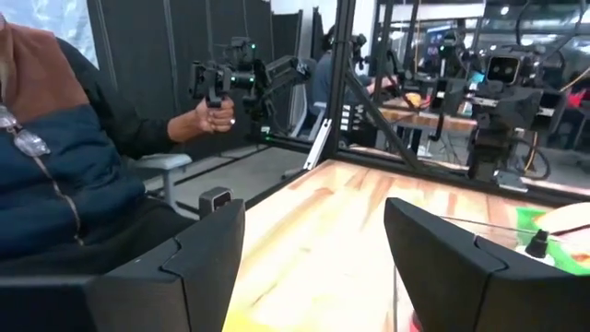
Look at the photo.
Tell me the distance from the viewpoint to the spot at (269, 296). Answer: roughly 336 mm
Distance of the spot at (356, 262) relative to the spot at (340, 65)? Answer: roughly 501 mm
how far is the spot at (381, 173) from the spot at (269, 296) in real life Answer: roughly 482 mm
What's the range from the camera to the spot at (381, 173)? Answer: roughly 734 mm
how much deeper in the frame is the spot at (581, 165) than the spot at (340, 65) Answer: roughly 2844 mm
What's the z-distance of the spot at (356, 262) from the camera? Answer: roughly 402 mm
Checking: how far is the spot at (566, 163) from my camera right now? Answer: roughly 3620 mm
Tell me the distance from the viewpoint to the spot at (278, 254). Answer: roughly 407 mm
